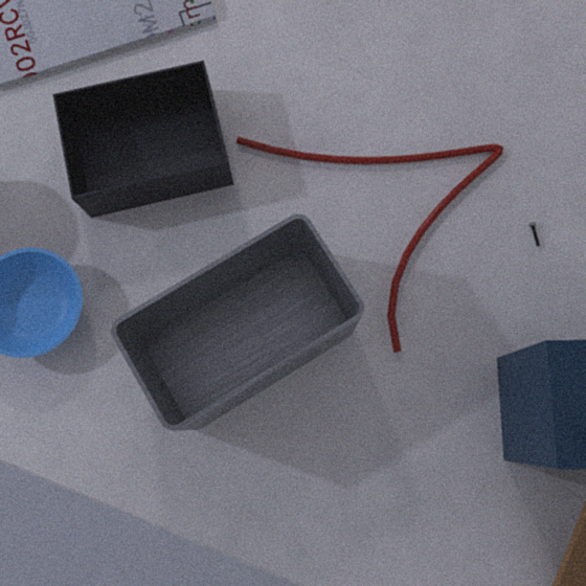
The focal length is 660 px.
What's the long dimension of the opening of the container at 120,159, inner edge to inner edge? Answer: 105 millimetres
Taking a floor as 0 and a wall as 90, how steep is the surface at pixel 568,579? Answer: 47 degrees
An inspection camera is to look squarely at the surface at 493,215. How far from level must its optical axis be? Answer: 90 degrees
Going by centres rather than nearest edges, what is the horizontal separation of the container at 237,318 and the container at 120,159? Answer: 158 millimetres
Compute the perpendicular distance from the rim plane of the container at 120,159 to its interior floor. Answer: 41 millimetres
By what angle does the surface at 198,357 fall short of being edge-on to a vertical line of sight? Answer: 90 degrees
